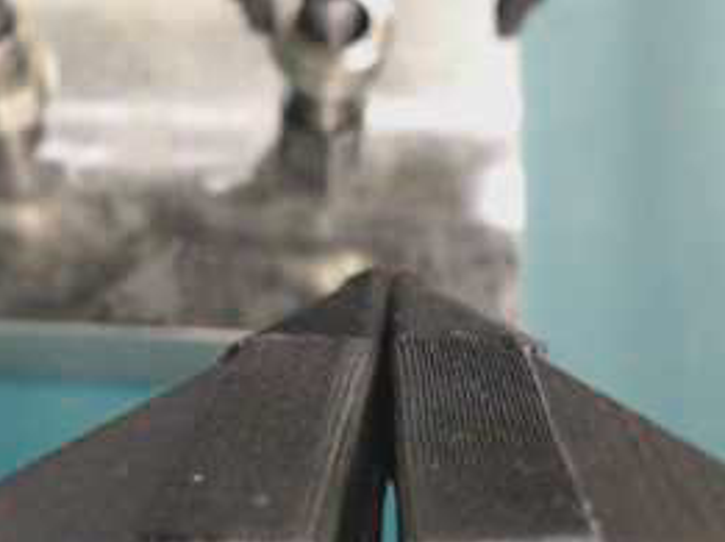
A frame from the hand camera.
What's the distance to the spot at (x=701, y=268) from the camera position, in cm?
Roughly 40.8 cm from the viewpoint.

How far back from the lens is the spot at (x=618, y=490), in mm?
The camera is 99 mm from the spot at (x=618, y=490).

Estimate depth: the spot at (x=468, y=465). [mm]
Depth: 105 mm.

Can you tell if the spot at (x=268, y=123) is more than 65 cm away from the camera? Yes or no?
no

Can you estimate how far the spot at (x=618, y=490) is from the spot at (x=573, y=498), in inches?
roughly 0.1 in

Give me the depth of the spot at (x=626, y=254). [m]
About 0.409 m.

